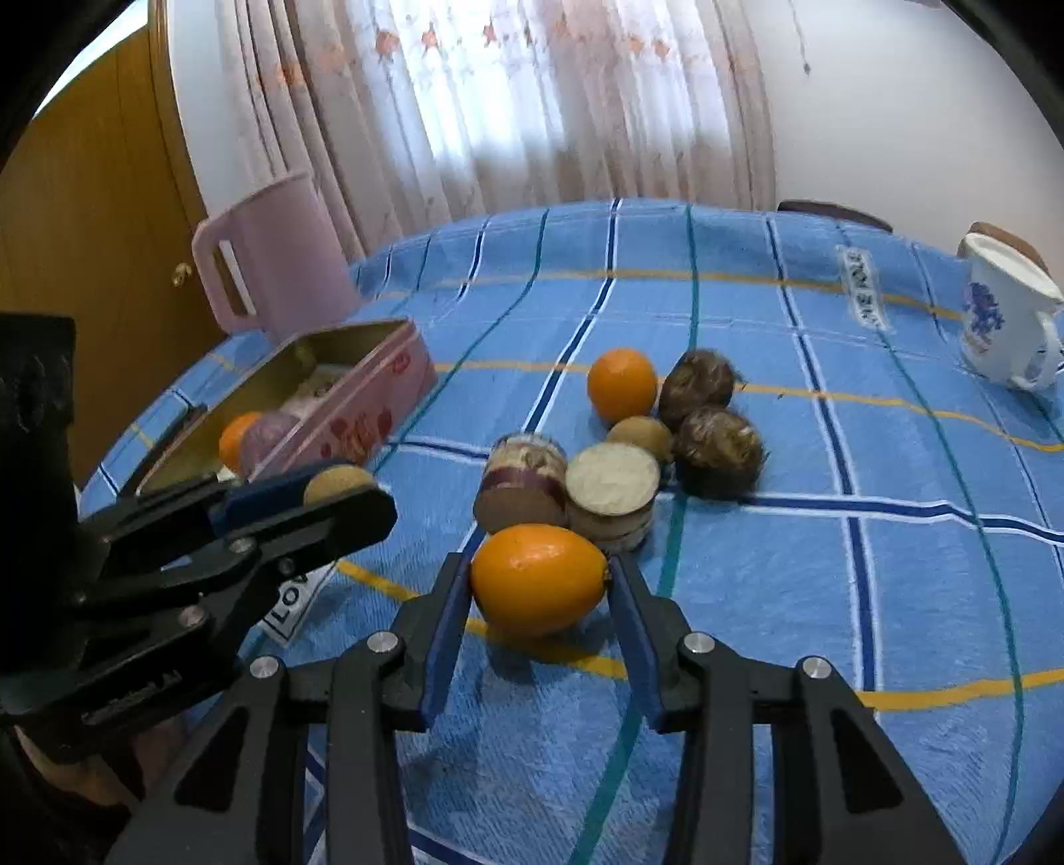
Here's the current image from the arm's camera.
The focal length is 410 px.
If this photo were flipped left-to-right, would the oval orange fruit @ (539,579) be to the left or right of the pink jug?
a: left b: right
a

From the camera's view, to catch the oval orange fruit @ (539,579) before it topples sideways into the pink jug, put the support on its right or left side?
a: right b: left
b

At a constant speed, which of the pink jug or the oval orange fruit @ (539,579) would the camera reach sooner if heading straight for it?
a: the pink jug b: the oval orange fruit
b

